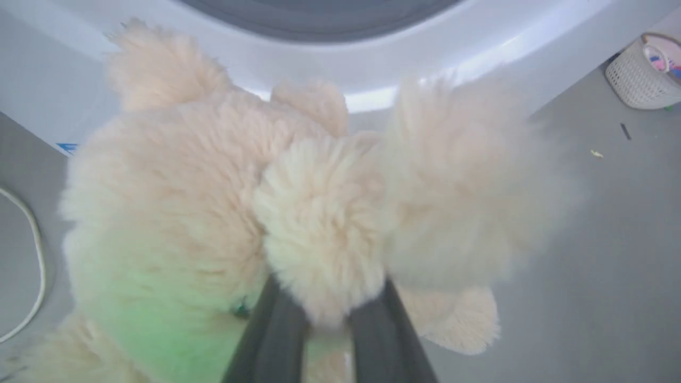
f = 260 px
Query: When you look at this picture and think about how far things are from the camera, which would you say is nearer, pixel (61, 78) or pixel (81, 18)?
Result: Pixel (81, 18).
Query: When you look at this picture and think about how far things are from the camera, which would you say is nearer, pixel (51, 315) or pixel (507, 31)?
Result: Pixel (507, 31).
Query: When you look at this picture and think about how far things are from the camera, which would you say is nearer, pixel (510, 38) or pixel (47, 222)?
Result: Pixel (510, 38).
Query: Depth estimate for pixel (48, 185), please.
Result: 417 mm.
